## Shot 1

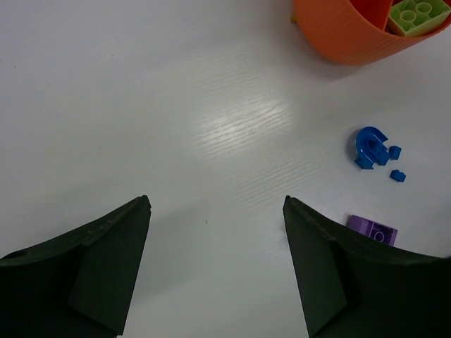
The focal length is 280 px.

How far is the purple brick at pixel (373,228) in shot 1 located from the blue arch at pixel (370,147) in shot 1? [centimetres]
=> About 9.6 cm
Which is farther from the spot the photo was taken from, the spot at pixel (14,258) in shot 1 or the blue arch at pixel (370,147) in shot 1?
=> The blue arch at pixel (370,147) in shot 1
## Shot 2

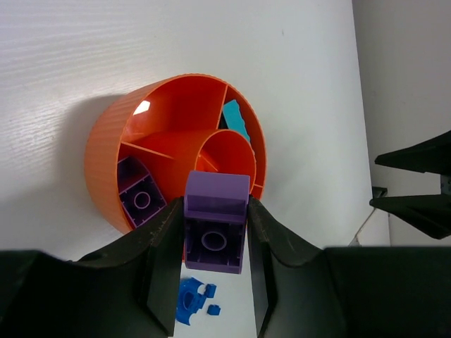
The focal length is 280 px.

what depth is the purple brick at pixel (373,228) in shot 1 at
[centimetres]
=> About 32.2 cm
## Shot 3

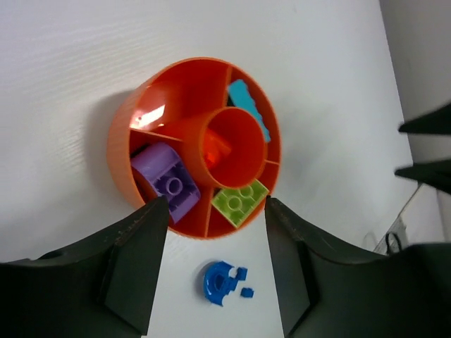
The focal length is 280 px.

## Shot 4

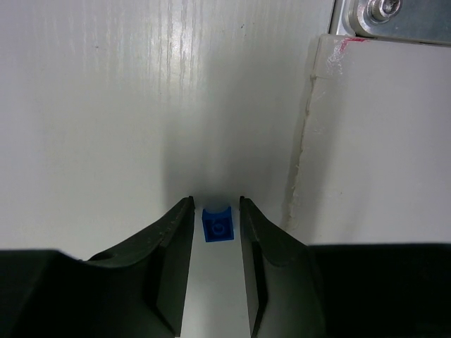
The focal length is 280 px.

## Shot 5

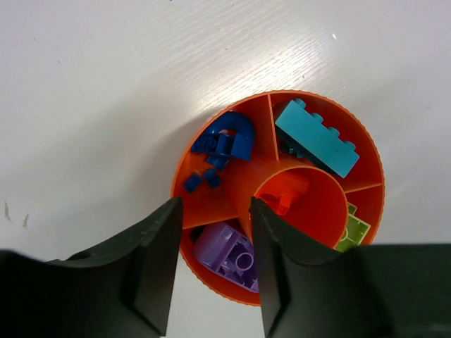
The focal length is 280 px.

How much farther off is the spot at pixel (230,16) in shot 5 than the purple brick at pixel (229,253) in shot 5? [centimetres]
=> About 5.6 cm
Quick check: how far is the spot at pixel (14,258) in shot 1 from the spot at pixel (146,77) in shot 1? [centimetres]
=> About 24.5 cm
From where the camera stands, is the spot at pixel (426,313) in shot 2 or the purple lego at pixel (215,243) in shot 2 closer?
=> The spot at pixel (426,313) in shot 2
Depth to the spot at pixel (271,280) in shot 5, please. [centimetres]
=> About 8.7 cm
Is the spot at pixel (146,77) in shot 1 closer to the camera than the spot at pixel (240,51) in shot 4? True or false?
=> False
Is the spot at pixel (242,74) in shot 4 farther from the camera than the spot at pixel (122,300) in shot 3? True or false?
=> True
